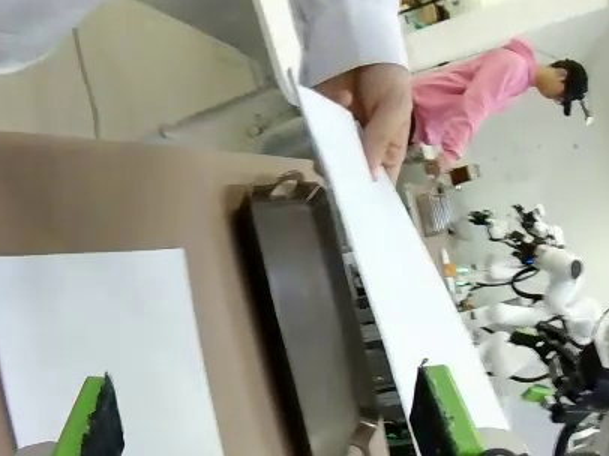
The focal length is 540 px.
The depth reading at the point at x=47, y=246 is 0.320 meters.
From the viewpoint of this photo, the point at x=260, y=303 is 0.583 meters away.
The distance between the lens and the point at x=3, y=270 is 0.283 meters.
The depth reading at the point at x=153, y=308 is 0.414 meters.
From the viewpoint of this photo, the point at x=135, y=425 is 0.357 meters away.
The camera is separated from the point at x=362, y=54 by 0.389 meters.
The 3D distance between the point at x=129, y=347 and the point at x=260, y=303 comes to 0.223 meters.
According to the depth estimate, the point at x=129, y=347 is 0.374 meters from the camera.
